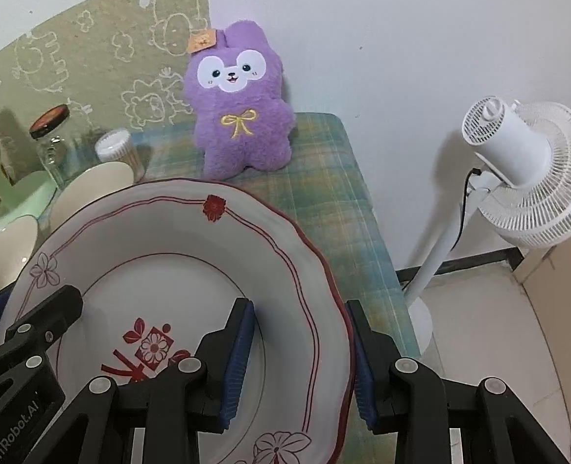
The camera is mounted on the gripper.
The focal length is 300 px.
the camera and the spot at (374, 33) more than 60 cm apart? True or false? False.
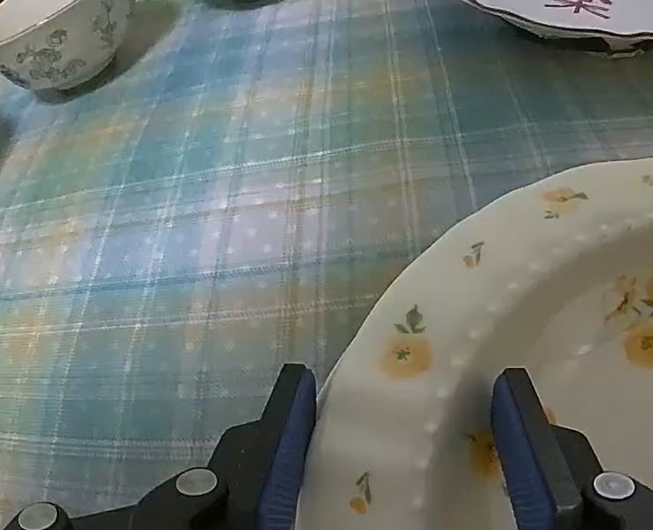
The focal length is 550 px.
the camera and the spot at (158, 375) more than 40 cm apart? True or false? False.
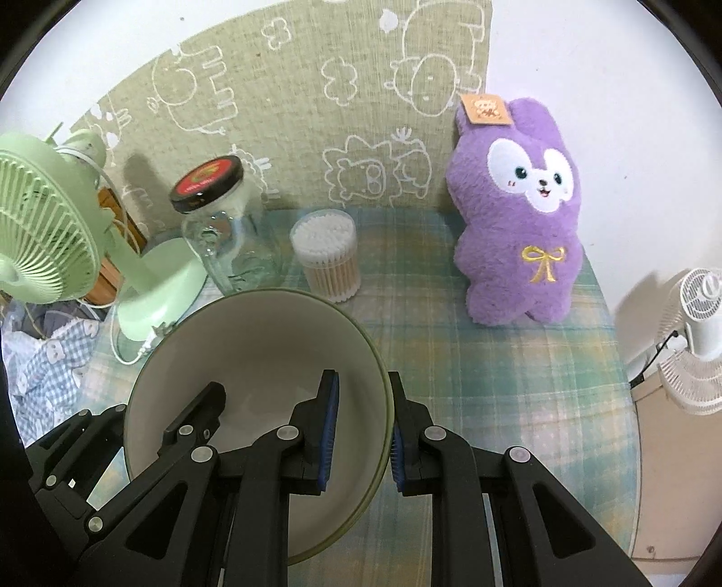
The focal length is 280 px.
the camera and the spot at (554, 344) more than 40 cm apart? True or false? False.
